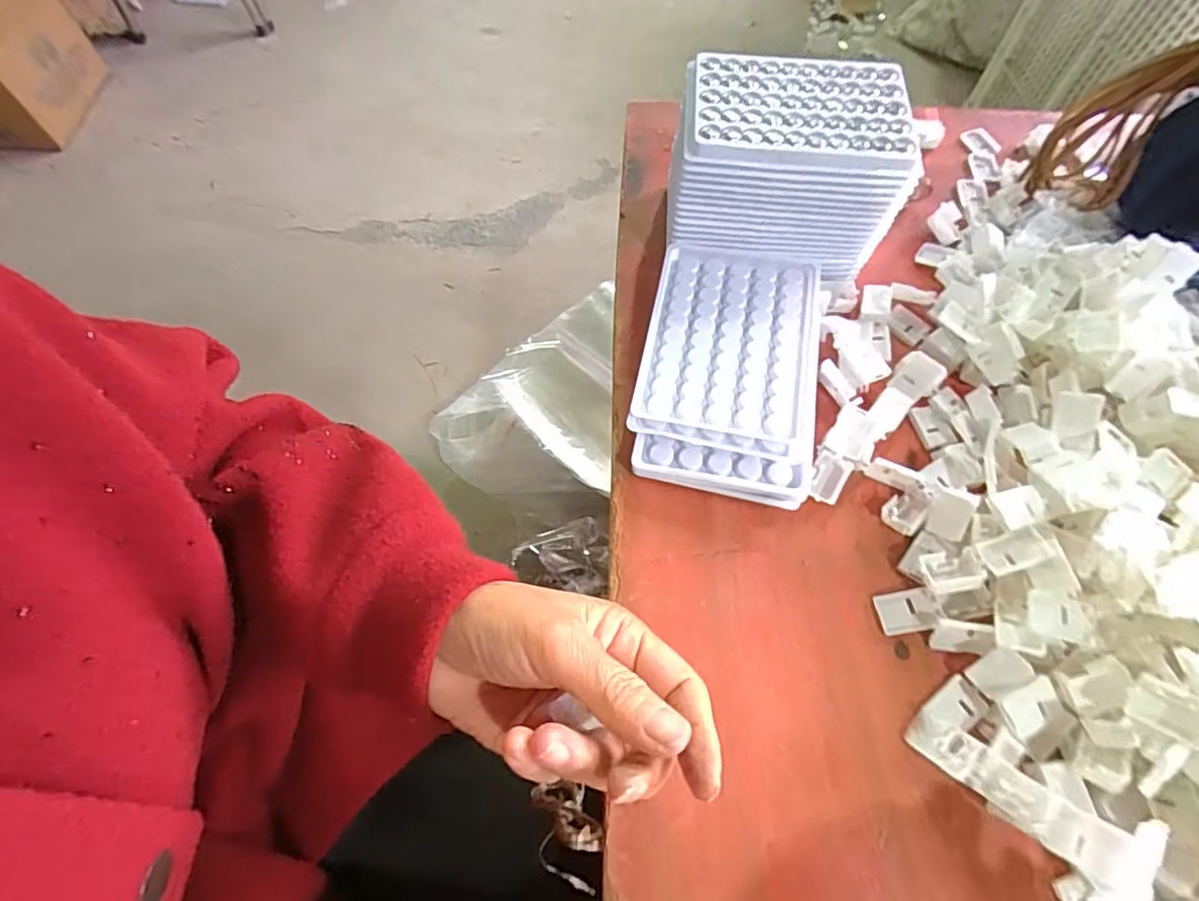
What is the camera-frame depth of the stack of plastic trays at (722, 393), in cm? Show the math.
Opposite edges: (725, 251), (727, 496)
True span across the line of sight: about 14.3 cm
Span in pixels = sqrt((727 - 725)^2 + (496 - 251)^2) = 245 px
Focal length: about 570 px
Distance from the camera = focal length * true span / span in pixels = 570 * 14.3 / 245 = 33.3 cm
